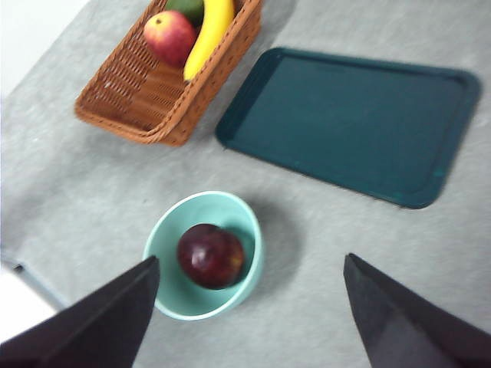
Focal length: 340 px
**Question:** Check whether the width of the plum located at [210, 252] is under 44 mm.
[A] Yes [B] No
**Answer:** [B] No

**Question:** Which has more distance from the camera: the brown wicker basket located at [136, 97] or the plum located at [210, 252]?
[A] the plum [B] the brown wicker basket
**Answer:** [B] the brown wicker basket

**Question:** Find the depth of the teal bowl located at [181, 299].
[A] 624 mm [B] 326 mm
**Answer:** [B] 326 mm

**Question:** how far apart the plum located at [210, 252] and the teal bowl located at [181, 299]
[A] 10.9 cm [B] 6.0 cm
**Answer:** [B] 6.0 cm

